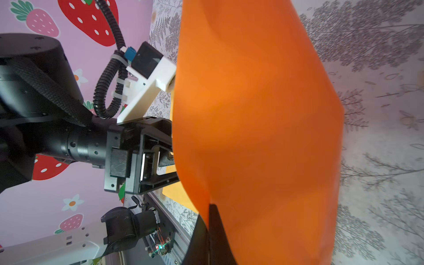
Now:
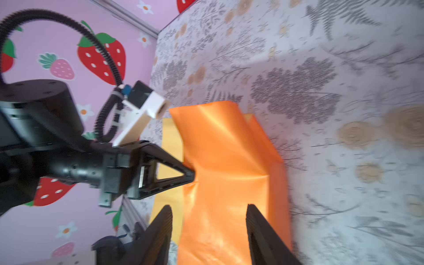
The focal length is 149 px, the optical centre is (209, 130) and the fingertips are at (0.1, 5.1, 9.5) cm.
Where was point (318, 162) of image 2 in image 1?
[386, 115]
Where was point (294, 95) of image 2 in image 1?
[355, 34]
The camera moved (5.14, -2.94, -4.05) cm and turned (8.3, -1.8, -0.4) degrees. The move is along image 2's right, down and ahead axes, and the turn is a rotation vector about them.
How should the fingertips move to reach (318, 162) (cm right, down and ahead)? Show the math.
In image 1: (386, 115)
Lens distortion: small
With the camera's turn undone = (386, 115) rotated by (-8.3, 1.8, 0.4) degrees = (397, 138)
Parallax in x = 397 - 318 = 79 px
Pixels from centre = 397 - 209 = 188 px
Depth = (focal length · move right - pixels from centre · move ahead) / parallax = (149 · 5.14 - 188 · (-4.05)) / 79 = (765.86 - (-761.4)) / 79 = 1527.26 / 79 = 19.3 cm
Right of the camera ≈ 14.1 cm
Down from the camera ≈ 4.0 cm
From the fingertips = (right, down, depth) - fingertips = (14.1, 4.0, 19.3) - (0.1, 5.1, 9.5) = (14.0, -1.1, 9.8) cm
Would closing now pinch that exact spot? no
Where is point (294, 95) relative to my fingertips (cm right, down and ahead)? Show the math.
In image 1: (355, 34)
Lens distortion: small
With the camera's turn undone = (355, 34) rotated by (-8.3, 1.8, 0.4) degrees = (353, 61)
Parallax in x = 353 - 294 = 59 px
Pixels from centre = 353 - 209 = 144 px
Depth = (focal length · move right - pixels from centre · move ahead) / parallax = (149 · 5.14 - 144 · (-4.05)) / 59 = (765.86 - (-583.2)) / 59 = 1349.06 / 59 = 22.9 cm
Right of the camera ≈ 13.1 cm
Down from the camera ≈ -4.9 cm
From the fingertips = (right, down, depth) - fingertips = (13.1, -4.9, 22.9) - (0.1, 5.1, 9.5) = (13.0, -10.0, 13.4) cm
Would closing now pinch that exact spot? no
